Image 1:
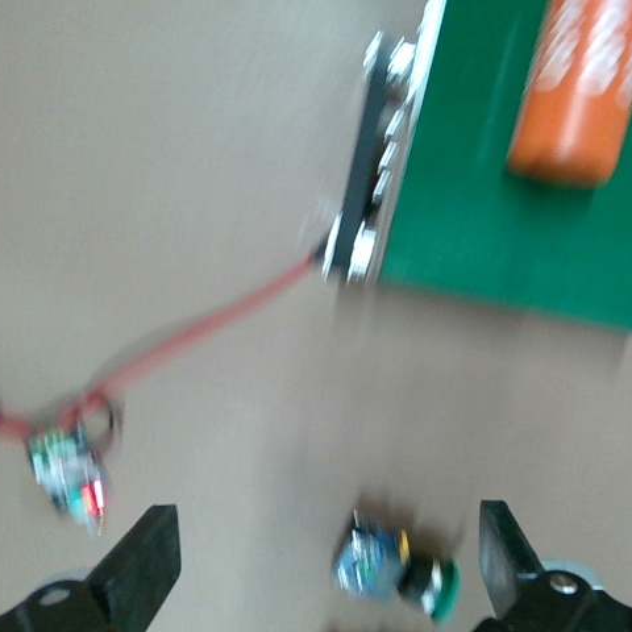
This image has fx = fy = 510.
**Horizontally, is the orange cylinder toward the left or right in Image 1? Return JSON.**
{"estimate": "right"}

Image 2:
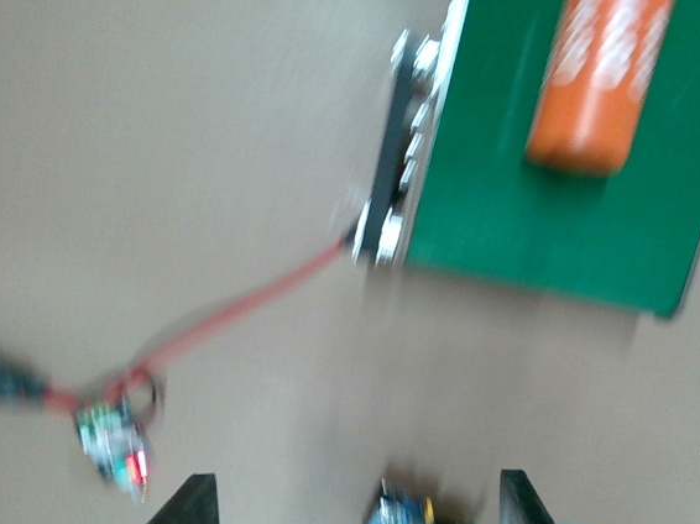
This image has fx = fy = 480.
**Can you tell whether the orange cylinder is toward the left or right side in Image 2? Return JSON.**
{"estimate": "right"}

